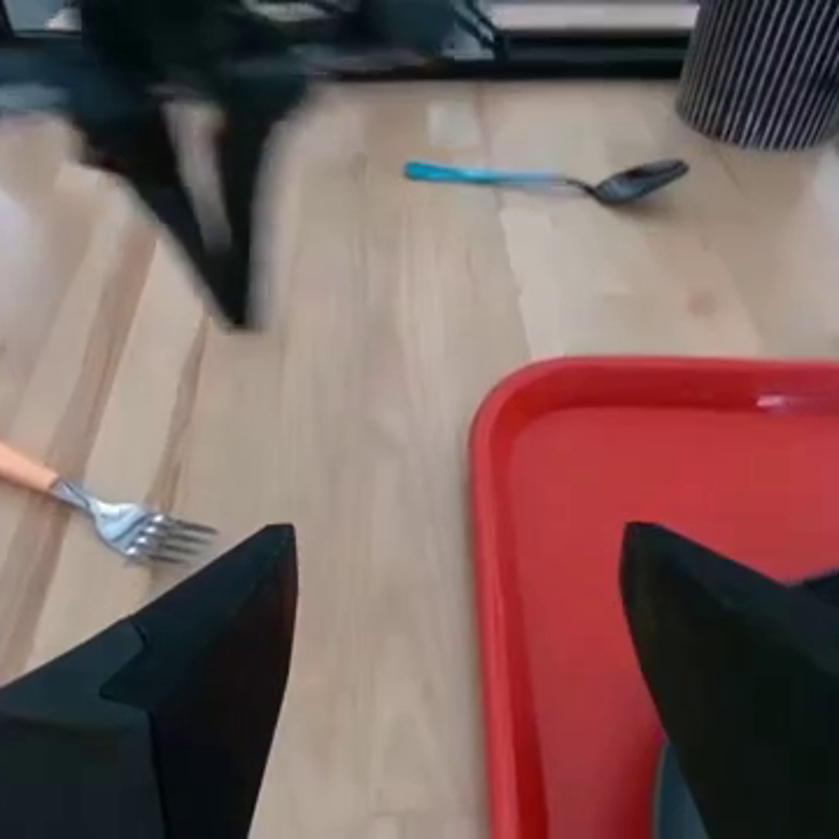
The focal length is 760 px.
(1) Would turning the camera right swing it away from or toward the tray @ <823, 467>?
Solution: toward
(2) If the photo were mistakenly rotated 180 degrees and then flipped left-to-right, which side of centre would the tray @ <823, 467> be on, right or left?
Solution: right
